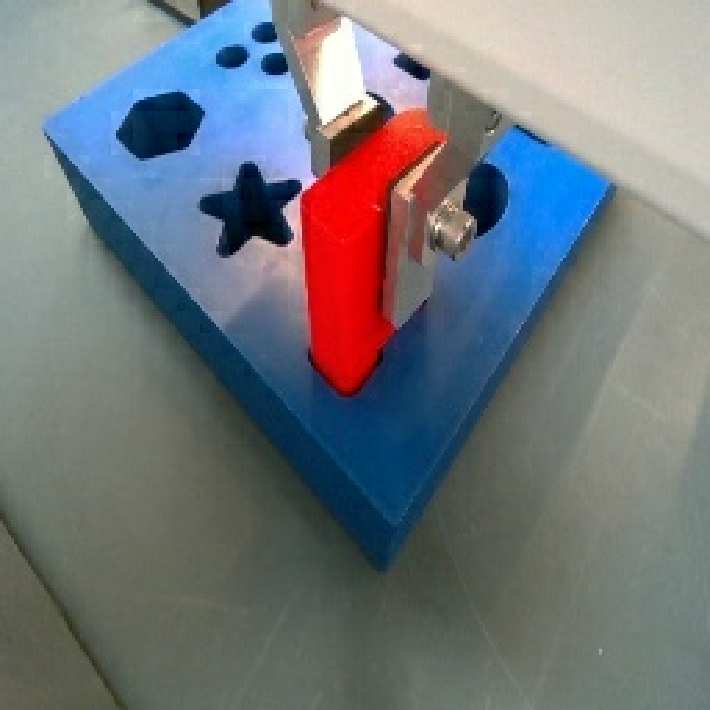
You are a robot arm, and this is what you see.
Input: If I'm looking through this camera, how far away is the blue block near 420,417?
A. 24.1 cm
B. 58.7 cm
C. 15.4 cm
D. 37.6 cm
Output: C
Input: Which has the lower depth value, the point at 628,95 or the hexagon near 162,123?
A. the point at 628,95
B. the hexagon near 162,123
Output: A
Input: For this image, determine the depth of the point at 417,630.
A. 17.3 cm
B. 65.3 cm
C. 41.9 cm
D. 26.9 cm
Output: A
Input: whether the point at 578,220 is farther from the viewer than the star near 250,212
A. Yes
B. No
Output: B
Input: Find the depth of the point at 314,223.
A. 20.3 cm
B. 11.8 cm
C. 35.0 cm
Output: B
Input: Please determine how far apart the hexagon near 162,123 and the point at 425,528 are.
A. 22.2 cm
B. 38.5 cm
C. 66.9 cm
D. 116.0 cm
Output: A
